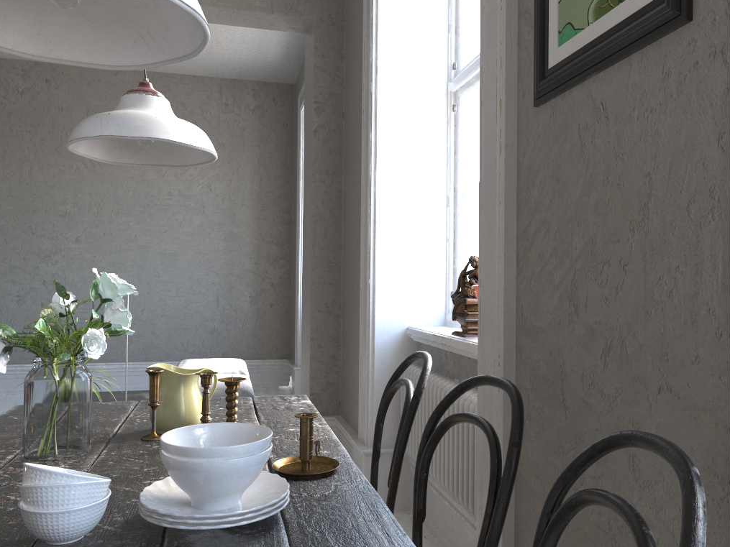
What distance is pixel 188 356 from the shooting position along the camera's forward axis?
6.75 meters

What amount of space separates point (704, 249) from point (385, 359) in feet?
7.39

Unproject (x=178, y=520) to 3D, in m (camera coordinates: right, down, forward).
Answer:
(-0.27, 0.36, 0.95)

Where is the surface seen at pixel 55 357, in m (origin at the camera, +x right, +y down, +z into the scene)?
(-0.66, 0.18, 1.39)

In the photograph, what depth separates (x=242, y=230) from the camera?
22.6 feet

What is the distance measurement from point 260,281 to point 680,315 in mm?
6122

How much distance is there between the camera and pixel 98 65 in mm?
1038

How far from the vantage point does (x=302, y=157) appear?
6175 mm

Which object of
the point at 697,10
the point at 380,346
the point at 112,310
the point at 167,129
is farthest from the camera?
the point at 380,346

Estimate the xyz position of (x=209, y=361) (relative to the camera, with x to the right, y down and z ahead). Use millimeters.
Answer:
(-1256, 710, 5214)

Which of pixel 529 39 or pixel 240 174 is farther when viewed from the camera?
pixel 240 174

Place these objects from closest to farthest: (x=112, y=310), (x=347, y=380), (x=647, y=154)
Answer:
(x=647, y=154), (x=112, y=310), (x=347, y=380)

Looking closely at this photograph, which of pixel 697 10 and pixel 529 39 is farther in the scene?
pixel 529 39

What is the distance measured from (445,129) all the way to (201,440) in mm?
2423

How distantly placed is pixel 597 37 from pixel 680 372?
672mm

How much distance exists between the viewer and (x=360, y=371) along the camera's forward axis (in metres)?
3.29

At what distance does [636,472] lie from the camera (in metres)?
1.12

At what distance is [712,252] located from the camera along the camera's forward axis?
0.95 metres

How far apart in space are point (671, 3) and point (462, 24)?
7.48ft

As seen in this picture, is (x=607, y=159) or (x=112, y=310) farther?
(x=112, y=310)

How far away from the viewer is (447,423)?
56.4 inches

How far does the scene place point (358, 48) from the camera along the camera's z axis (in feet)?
11.9

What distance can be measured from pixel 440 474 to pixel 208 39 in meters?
2.02
